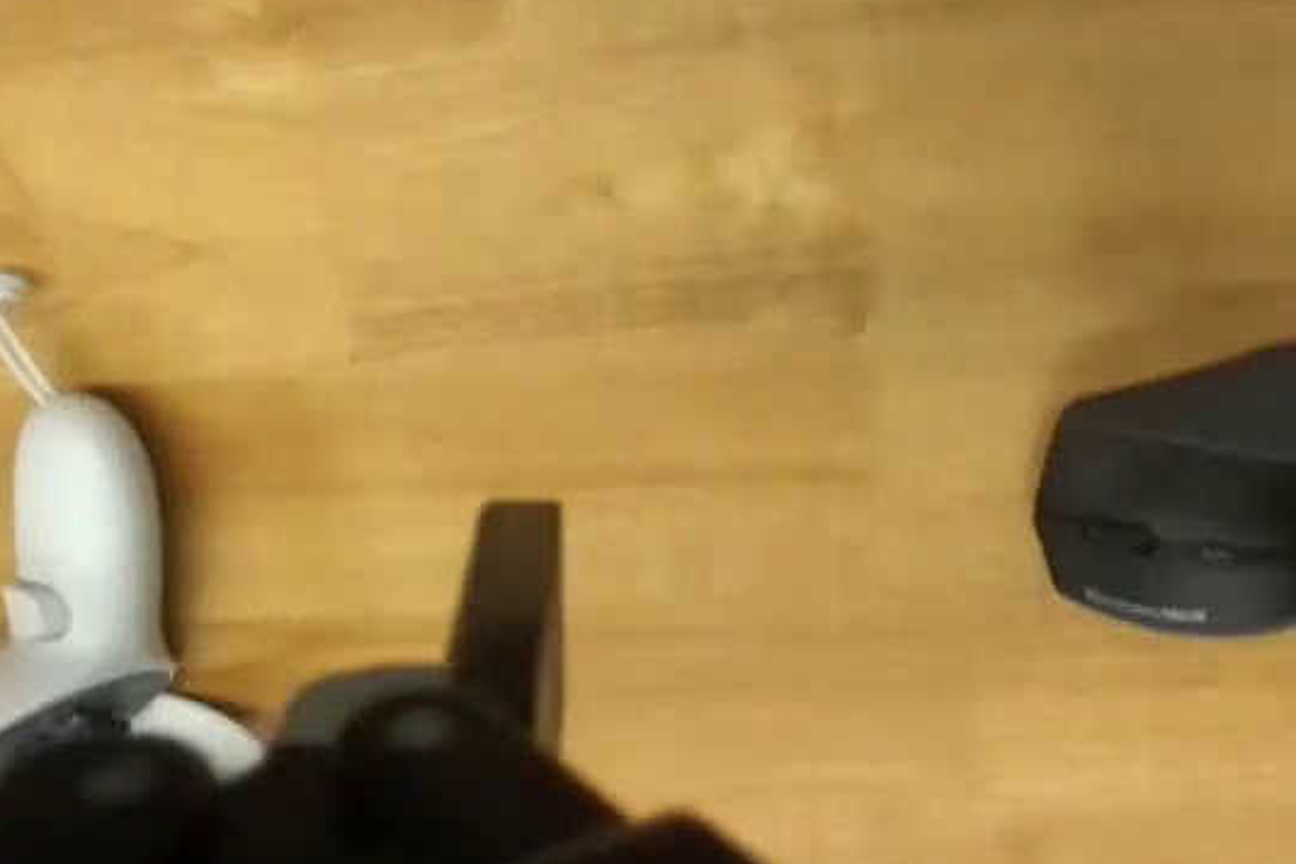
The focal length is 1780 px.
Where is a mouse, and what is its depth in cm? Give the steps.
Location: (1246, 476)
Endpoints: (1219, 362), (1288, 624)
Size in pixels = √((1288 - 1219)² + (624 - 362)²) = 271 px
Real size ≈ 6.6 cm
Distance from the camera = focal length × real size / size in pixels = 1780 × 6.6 / 271 = 43.4 cm
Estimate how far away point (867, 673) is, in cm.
49.4
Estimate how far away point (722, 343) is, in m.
0.45
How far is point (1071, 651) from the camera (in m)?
0.48
